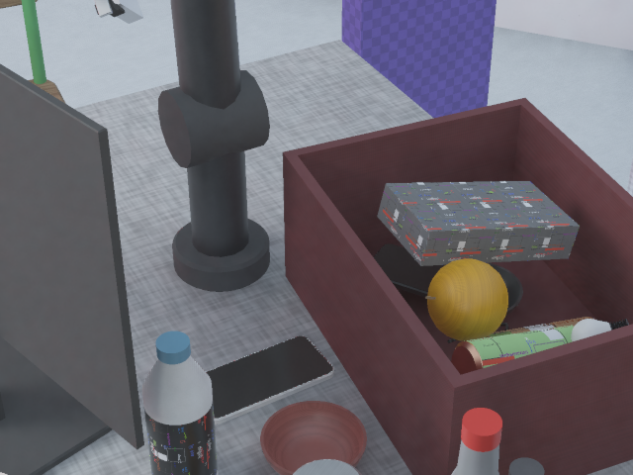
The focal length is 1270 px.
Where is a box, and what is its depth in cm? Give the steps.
Location: (476, 222)
Edges: (385, 225), (573, 220)
Size in pixels = sqrt((573 - 385)^2 + (225 - 220)^2) = 188 px
Real size ≈ 19.4 cm
Depth = focal length * real size / size in pixels = 1270 * 19.4 / 188 = 131.1 cm
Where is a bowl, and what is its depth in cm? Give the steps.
Location: (312, 435)
Edges: (260, 442), (364, 429)
Size in pixels = sqrt((364 - 260)^2 + (442 - 429)^2) = 105 px
Real size ≈ 10.2 cm
Depth = focal length * real size / size in pixels = 1270 * 10.2 / 105 = 123.4 cm
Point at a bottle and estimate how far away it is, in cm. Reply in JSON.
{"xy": [179, 411], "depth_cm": 112.1}
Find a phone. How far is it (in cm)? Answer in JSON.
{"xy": [266, 377], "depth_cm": 132.1}
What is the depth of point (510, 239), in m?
1.27
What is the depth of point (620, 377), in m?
1.16
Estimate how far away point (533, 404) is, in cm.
112.8
